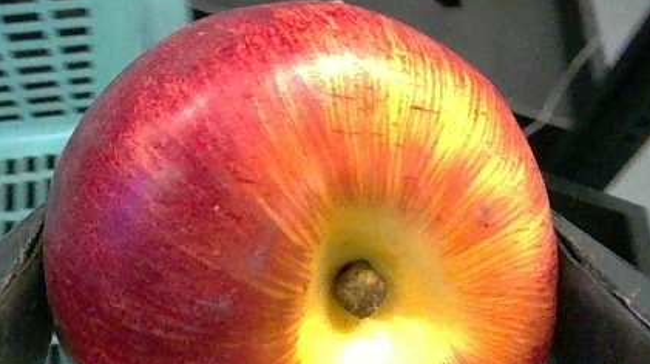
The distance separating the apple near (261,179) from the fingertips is 34 mm.
